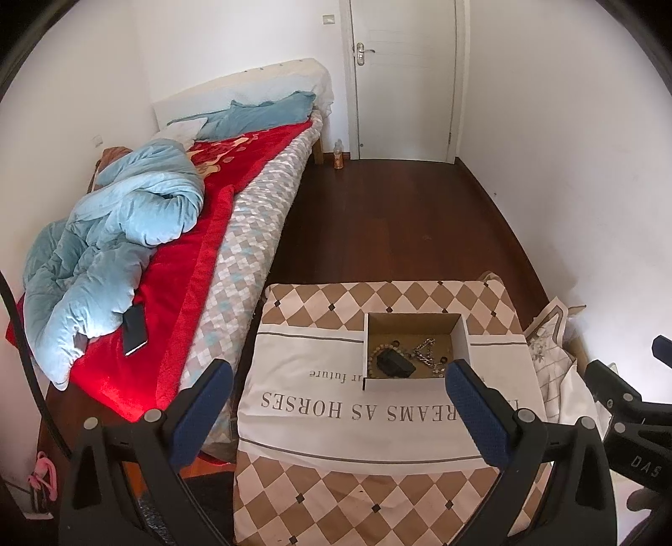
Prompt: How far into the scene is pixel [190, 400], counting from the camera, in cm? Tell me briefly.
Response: The range from the camera to pixel [190, 400] is 7.7 centimeters.

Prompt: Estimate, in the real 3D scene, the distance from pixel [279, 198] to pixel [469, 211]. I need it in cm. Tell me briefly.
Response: From pixel [279, 198] to pixel [469, 211] it is 127.9 centimeters.

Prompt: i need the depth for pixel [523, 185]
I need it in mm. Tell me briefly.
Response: In this image, the depth of pixel [523, 185] is roughly 1056 millimeters.

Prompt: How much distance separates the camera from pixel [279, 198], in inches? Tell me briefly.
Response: The distance between the lens and pixel [279, 198] is 34.6 inches.

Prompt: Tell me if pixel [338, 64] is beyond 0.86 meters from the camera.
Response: yes

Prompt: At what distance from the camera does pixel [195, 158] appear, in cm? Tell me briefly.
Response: The estimated depth of pixel [195, 158] from the camera is 126.3 centimeters.

